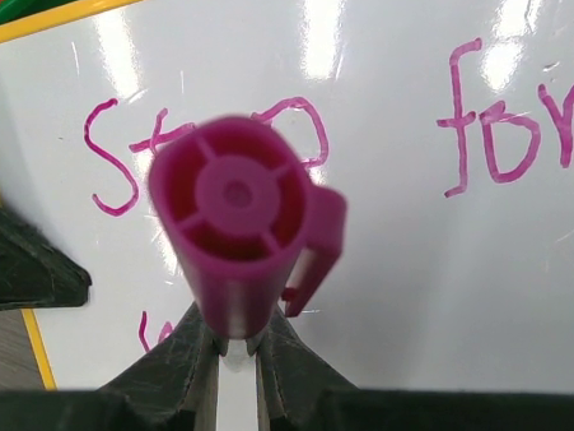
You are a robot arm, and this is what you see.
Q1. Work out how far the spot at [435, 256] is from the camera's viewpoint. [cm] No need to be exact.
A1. Looks like 17 centimeters.

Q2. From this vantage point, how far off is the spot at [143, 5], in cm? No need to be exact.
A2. It's about 18 centimeters away.

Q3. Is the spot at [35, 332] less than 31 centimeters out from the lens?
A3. yes

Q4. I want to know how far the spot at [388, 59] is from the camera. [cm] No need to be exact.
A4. Roughly 17 centimeters from the viewpoint.

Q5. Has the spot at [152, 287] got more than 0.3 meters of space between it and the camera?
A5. no

